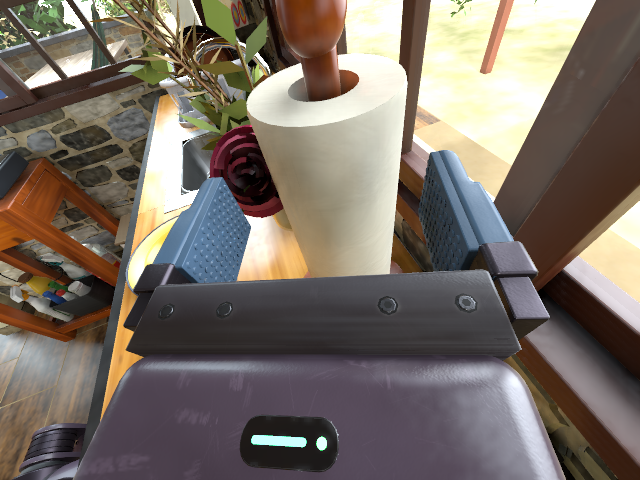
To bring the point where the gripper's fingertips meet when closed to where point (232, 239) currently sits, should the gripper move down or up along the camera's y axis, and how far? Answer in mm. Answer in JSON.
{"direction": "down", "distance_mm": 23}

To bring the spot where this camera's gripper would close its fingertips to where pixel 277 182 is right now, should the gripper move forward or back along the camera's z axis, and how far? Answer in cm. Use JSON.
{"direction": "forward", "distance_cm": 3.8}

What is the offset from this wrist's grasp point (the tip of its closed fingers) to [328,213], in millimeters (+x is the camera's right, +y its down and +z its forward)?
(3, 6, 35)

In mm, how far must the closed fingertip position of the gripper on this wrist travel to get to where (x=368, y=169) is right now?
33

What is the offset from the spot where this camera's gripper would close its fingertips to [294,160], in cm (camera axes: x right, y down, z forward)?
(-1.7, -2.0, 0.8)

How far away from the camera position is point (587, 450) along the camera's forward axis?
0.715 feet

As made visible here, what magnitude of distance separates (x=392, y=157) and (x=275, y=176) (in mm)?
74

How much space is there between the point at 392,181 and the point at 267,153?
3.22 inches

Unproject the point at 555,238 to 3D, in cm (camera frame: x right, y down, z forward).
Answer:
(17.0, -0.1, 18.2)

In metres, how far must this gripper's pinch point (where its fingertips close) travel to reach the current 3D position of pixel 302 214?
0.048

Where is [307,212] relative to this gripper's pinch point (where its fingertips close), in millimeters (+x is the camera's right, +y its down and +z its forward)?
(-11, 4, 40)

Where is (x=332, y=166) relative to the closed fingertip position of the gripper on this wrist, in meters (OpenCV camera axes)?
(0.004, -0.017, 0.006)

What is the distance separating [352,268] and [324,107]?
0.131m

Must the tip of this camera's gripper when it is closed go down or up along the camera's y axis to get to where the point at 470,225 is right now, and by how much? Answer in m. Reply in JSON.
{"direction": "down", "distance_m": 0.018}

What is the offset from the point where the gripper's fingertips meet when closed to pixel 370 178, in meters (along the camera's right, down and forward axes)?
(0.027, -0.013, 0.019)

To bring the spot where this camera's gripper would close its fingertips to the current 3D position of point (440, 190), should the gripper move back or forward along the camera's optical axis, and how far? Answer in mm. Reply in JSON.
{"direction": "back", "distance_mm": 33}

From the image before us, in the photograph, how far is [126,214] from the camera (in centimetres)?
139.5

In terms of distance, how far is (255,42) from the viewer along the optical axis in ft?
0.767

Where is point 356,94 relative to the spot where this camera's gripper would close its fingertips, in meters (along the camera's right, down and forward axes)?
(0.016, -0.053, 0.002)

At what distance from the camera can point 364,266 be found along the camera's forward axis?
219mm
